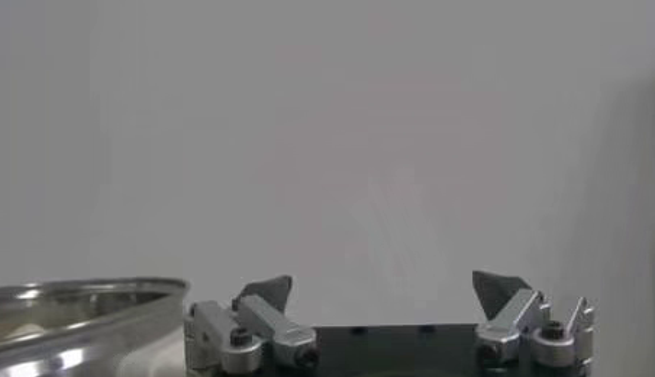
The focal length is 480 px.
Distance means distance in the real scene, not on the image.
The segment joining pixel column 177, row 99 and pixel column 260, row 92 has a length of 0.113 metres.
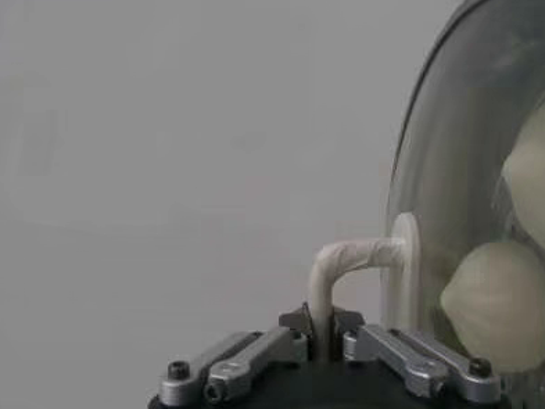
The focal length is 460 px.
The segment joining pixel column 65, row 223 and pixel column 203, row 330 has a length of 0.199 metres.
